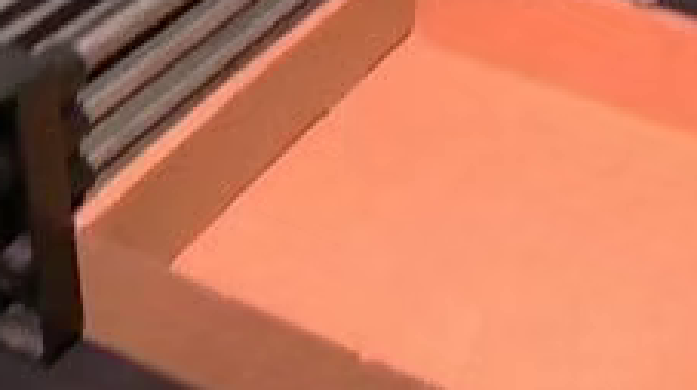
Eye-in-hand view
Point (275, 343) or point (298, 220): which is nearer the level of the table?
point (298, 220)
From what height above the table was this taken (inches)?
approx. 9.2 inches
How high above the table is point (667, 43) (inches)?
approx. 1.2 inches
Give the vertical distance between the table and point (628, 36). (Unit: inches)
approx. 1.1 inches
